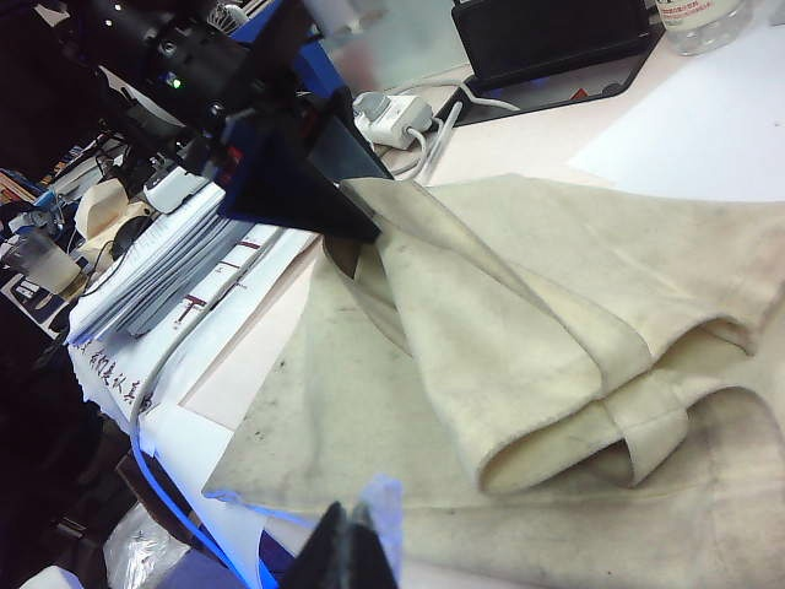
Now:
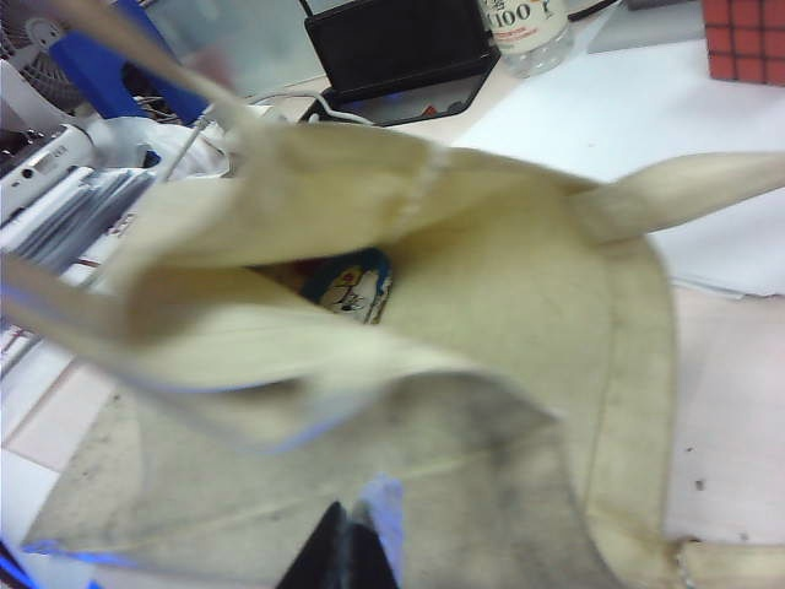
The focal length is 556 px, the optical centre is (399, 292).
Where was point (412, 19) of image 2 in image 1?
[566, 0]
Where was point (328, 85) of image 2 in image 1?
[471, 73]
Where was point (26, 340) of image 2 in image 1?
[197, 312]
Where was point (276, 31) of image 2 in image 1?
[422, 22]
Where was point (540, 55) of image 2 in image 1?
[711, 31]
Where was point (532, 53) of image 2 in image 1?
[702, 29]
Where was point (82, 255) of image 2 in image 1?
[244, 238]
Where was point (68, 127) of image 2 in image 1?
hidden
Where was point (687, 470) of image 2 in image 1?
out of view
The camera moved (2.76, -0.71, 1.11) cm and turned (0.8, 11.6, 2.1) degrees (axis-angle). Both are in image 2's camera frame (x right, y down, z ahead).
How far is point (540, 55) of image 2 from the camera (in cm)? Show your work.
Same point in image 1: (711, 31)
Lens distortion: small
With the camera's turn undone = (711, 31) rotated by (-0.8, -11.6, -2.1) degrees = (567, 53)
Shift in x = 567 - 540 = 27 px
Pixels from centre = 567 - 399 = 168 px
Depth = (focal length * move right - pixels from centre * move ahead) / shift = (556 * 2.76 - 168 * 1.11) / 27 = (1534.56 - 186.48) / 27 = 1348.08 / 27 = 49.9 cm
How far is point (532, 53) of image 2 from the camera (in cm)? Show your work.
Same point in image 1: (702, 29)
Lens distortion: small
With the camera's turn undone = (702, 29) rotated by (-0.8, -11.6, -2.1) degrees = (559, 51)
Shift in x = 559 - 532 = 27 px
Pixels from centre = 559 - 399 = 160 px
Depth = (focal length * move right - pixels from centre * move ahead) / shift = (556 * 2.76 - 160 * 1.11) / 27 = (1534.56 - 177.6) / 27 = 1356.96 / 27 = 50.3 cm
